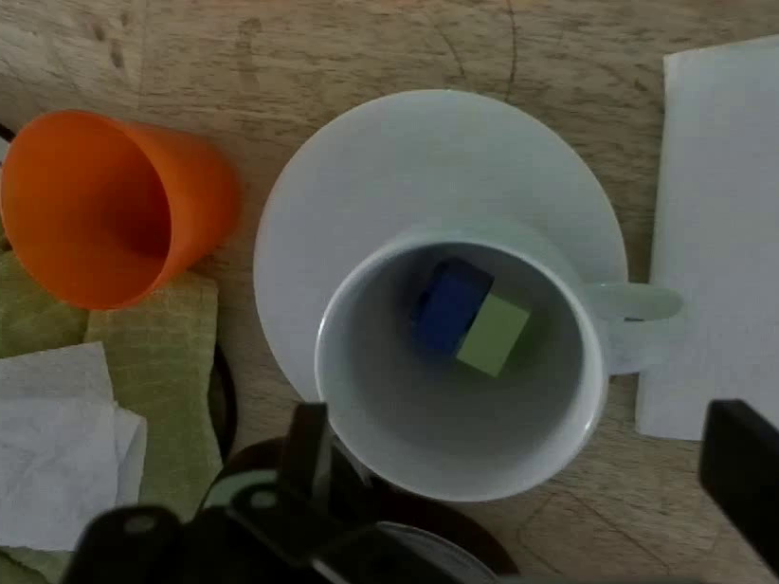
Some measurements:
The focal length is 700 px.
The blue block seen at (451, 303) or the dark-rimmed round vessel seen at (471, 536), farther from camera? The dark-rimmed round vessel
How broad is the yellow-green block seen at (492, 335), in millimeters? Approx. 19 mm
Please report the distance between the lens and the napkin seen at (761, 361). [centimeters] Approx. 30.5 cm
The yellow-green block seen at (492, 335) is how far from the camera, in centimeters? Approx. 28.5 cm
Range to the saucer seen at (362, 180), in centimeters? Approx. 31.2 cm
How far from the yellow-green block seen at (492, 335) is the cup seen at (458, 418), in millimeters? Approx. 38 mm
